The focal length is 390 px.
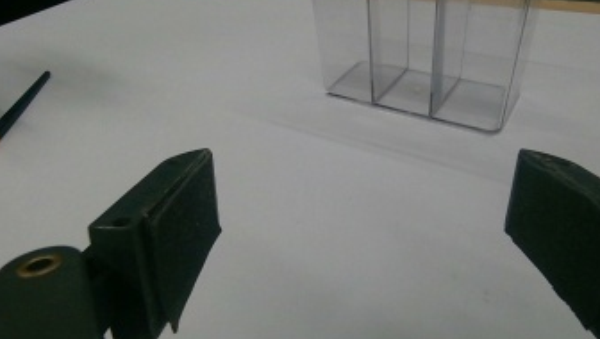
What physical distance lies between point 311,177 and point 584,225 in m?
0.16

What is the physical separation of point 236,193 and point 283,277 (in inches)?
2.55

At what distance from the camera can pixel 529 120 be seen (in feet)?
0.76

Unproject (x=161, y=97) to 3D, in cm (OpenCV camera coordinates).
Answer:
(-11.2, -5.9, 32.4)

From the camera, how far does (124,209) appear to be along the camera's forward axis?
7.0 centimetres

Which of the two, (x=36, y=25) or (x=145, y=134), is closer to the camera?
(x=145, y=134)

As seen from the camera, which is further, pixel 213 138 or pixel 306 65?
pixel 306 65

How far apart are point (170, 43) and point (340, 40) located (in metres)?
0.23

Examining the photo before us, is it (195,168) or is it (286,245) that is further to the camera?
(286,245)

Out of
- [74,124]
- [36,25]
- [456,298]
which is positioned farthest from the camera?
[36,25]

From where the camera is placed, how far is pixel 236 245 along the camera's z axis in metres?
0.20

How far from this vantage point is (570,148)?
0.679 ft

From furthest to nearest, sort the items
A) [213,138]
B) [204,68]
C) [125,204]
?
[204,68]
[213,138]
[125,204]

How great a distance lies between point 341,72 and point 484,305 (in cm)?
17.4

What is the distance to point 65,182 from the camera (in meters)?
0.26

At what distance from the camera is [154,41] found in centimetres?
41.9

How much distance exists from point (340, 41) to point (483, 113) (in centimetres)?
10.1

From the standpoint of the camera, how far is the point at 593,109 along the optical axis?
0.753 ft

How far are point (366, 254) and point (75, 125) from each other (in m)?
0.25

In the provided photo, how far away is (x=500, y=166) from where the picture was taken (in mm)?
206

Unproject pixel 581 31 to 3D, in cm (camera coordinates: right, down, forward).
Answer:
(24.2, -11.9, 31.1)

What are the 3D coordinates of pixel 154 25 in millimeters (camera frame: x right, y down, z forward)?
(-167, -166, 457)

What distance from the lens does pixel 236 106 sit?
0.30m
